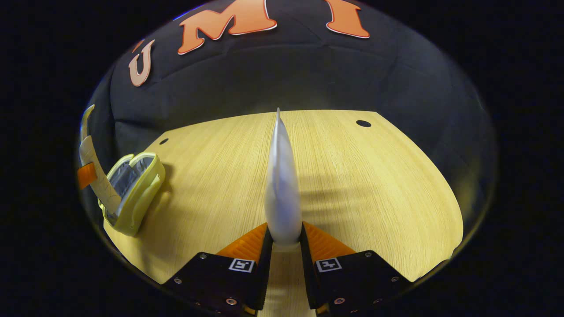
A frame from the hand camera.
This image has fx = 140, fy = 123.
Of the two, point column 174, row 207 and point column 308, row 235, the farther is point column 174, row 207.
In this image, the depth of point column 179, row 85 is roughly 359 millimetres.
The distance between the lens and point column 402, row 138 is 322 millimetres.
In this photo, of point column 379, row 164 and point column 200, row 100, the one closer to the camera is point column 379, row 164.
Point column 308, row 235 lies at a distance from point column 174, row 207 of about 269 millimetres.
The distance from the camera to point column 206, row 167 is 300 millimetres.
